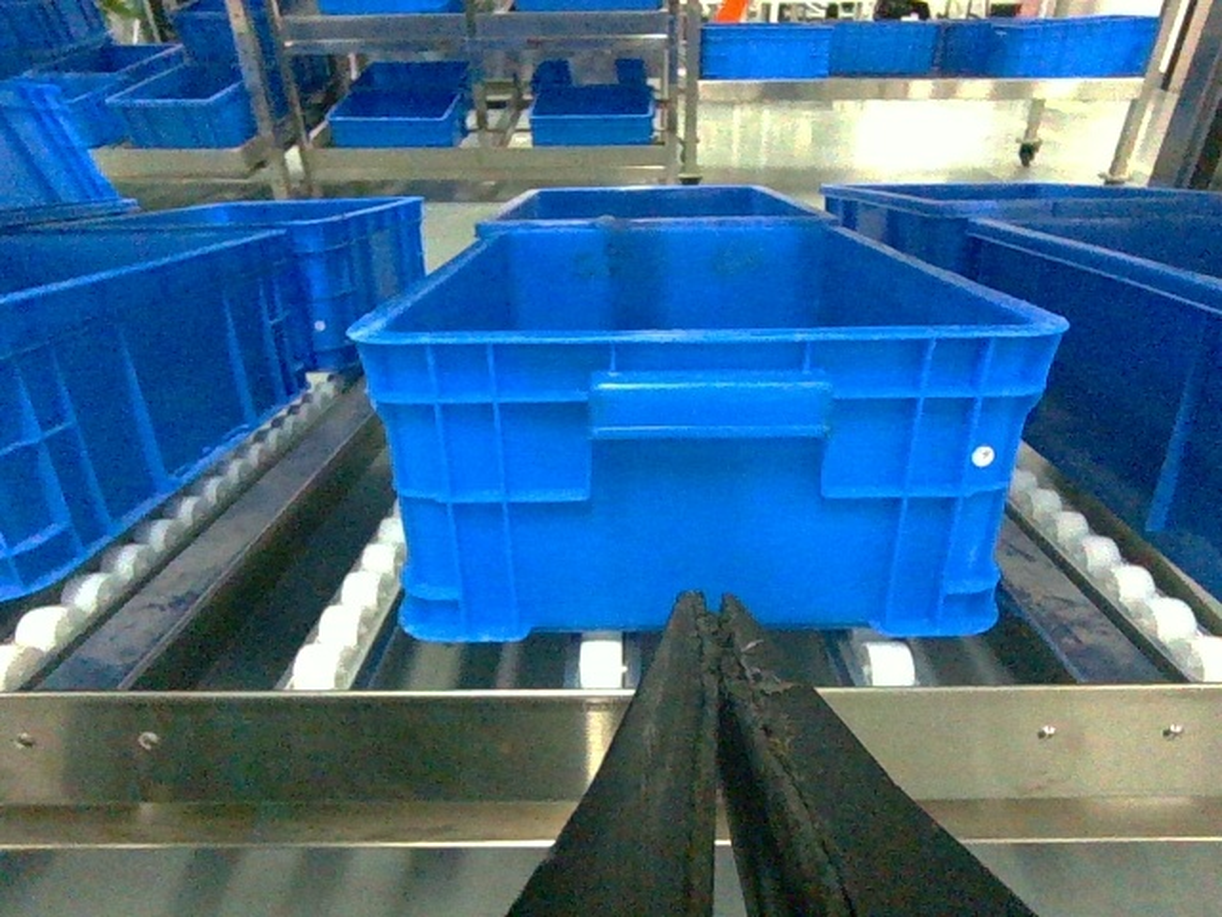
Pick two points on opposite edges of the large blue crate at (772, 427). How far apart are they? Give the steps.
Actual size ≈ 28.9 cm
Opposite edges: (387, 432), (1019, 424)
Size in pixels = sqrt((1019 - 387)^2 + (432 - 424)^2) = 632 px
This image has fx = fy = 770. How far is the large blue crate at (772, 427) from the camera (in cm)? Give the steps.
Distance from the camera = focal length * actual size / size in pixels = 770 * 28.9 / 632 = 35.2 cm
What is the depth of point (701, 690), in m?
0.079
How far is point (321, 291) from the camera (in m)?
0.815
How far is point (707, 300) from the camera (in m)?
0.738
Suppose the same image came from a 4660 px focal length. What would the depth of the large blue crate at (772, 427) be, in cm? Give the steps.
Distance from the camera = focal length * actual size / size in pixels = 4660 * 28.9 / 632 = 213.1 cm
